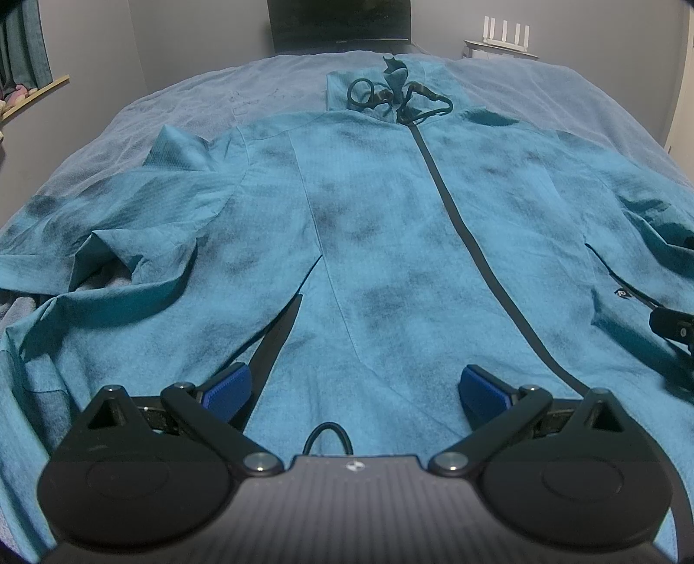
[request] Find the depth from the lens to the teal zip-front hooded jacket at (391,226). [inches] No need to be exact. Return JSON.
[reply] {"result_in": 11}
